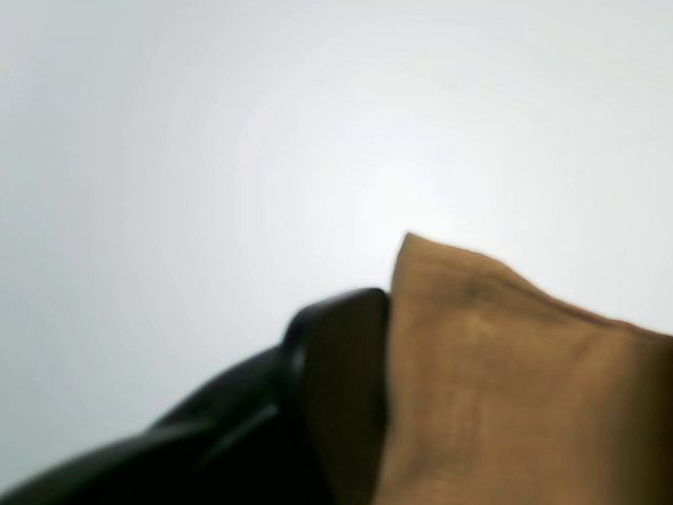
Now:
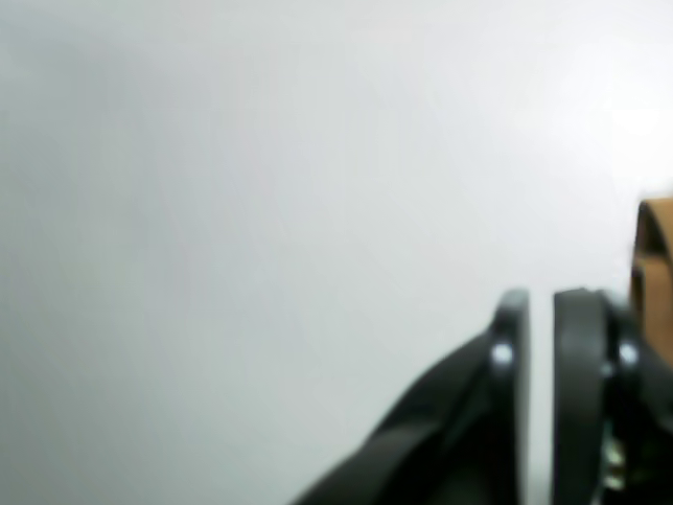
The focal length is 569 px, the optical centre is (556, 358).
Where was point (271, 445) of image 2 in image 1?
out of view
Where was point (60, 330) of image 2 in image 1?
out of view
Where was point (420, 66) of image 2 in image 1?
out of view
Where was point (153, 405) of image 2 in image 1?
out of view
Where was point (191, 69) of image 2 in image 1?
out of view
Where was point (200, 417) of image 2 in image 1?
out of view
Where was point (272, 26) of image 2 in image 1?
out of view
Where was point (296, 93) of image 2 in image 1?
out of view
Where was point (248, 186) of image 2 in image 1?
out of view
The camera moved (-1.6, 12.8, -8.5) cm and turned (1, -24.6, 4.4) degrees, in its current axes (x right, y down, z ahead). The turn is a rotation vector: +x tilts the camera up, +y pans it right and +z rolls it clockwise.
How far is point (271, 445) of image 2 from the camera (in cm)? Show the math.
Same point in image 1: out of view, so can't triangulate
Estimated depth ≈ 20.3 cm
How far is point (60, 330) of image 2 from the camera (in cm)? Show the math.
Same point in image 1: out of view, so can't triangulate
Estimated depth ≈ 21.9 cm
